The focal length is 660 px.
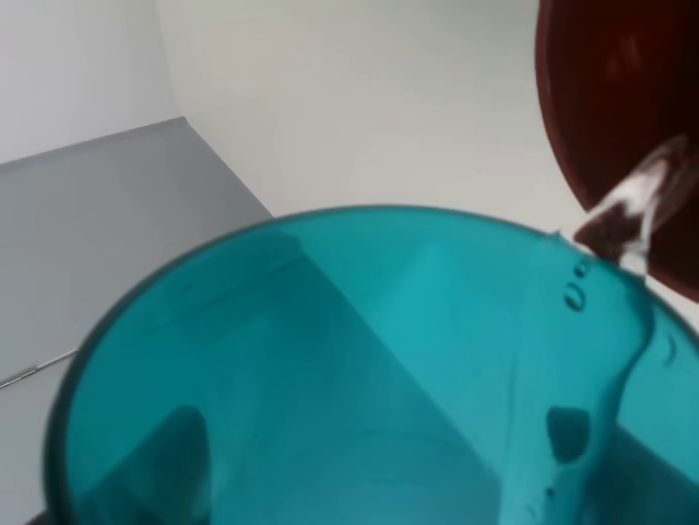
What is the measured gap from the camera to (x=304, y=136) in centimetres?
44.3

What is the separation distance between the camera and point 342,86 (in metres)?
0.368

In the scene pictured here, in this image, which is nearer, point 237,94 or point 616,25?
point 616,25

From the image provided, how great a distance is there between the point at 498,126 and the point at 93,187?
0.483m

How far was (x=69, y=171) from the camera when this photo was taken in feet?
2.132

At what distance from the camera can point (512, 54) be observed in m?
0.243

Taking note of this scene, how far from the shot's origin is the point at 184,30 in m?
0.580

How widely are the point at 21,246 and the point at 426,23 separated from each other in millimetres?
455

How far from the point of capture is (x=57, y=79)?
619 millimetres

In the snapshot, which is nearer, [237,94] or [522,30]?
[522,30]

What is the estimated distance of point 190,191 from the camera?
0.652 metres

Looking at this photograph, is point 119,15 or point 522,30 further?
point 119,15

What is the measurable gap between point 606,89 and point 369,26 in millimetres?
181

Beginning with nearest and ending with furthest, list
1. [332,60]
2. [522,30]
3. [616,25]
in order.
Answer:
1. [616,25]
2. [522,30]
3. [332,60]

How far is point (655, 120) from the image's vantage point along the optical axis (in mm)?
168

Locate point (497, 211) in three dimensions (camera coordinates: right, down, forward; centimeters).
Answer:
(6.5, -2.1, 28.8)

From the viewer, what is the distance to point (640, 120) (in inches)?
6.54

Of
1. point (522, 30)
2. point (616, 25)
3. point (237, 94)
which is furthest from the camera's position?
point (237, 94)

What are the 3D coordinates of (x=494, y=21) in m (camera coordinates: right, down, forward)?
(0.053, -0.087, 0.245)

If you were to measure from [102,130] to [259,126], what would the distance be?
0.249 meters

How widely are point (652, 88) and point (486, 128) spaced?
0.354 feet

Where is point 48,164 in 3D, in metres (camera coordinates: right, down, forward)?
(-0.291, -0.092, 0.652)

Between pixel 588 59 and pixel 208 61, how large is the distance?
0.451 meters
